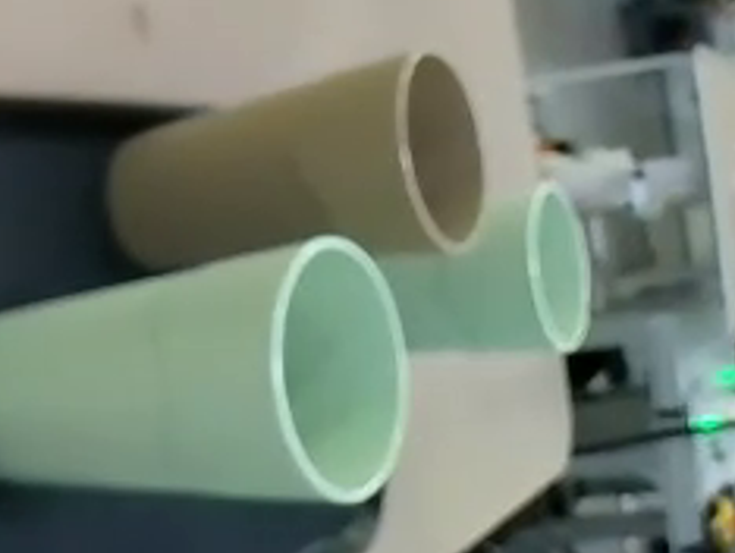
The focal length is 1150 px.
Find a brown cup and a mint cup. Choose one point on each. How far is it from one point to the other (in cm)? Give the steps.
Brown cup: at (362, 152), depth ≈ 44.6 cm
Mint cup: at (249, 372), depth ≈ 34.6 cm
Gap across the image ≈ 8.5 cm
Depth gap = 44.6 - 34.6 = 10.0 cm
Distance = √(gap across the image² + depth gap²) = √(8.5² + 10.0²) = 13.1 cm
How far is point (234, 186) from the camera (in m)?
0.479
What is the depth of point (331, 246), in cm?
38.2
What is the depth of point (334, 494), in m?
0.368
